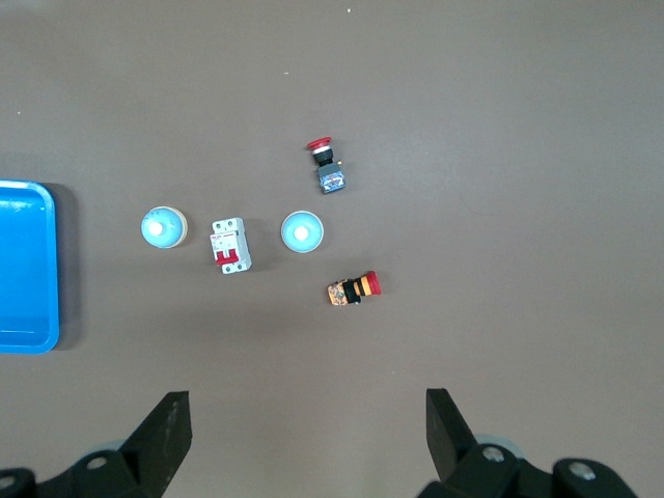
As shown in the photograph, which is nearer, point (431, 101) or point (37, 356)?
point (431, 101)

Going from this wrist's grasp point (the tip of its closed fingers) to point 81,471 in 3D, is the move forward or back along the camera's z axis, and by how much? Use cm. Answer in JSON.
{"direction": "back", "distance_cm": 6.4}

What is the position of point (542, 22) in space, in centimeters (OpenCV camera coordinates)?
(30.7, -33.8, 58.7)

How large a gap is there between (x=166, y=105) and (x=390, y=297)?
450 millimetres

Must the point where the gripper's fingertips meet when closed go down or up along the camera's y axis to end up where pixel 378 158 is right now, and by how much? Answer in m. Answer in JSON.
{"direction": "up", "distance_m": 0.200}

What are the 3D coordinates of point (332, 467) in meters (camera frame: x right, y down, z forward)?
(-0.003, 0.366, 0.673)

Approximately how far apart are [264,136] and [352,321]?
12.48 inches

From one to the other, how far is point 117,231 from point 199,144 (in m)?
0.19

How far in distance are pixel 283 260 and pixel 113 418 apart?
39.0 cm

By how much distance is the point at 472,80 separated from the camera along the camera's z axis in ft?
1.96

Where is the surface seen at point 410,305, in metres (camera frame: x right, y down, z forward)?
(0.121, 0.087, 0.639)

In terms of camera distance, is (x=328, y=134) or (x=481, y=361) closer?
(x=328, y=134)

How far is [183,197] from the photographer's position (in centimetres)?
61.6

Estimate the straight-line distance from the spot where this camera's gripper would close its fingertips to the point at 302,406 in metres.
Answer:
0.53

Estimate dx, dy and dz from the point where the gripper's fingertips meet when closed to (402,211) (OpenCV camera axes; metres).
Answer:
(0.115, -0.121, 0.457)

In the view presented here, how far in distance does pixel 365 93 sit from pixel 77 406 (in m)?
0.68

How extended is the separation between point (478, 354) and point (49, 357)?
69.8cm

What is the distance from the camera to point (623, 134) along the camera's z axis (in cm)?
60.8

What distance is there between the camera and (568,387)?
0.66 m

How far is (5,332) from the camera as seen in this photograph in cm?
63.3

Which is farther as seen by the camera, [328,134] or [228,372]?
[228,372]

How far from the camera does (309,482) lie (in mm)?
677

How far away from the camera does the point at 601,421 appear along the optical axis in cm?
66.5

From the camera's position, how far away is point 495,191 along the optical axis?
617mm

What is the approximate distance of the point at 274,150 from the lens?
23.95 inches
